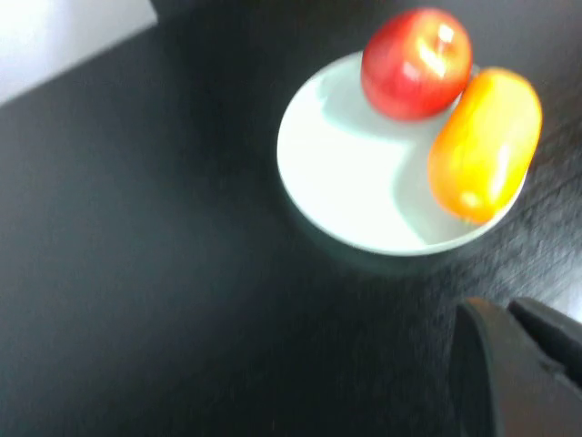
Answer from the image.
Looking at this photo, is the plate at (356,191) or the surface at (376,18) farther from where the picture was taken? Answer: surface at (376,18)
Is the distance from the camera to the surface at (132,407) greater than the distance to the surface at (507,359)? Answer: Yes
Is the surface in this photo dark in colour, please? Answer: Yes, it is dark.
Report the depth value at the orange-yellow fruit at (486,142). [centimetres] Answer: 36.5
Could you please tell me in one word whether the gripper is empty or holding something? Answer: Empty
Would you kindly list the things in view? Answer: A red apple-like fruit, an orange-yellow fruit, a pale plate, a dark surface, a white object at the corner and part of a gripper.
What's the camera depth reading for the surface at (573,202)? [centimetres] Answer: 38.3
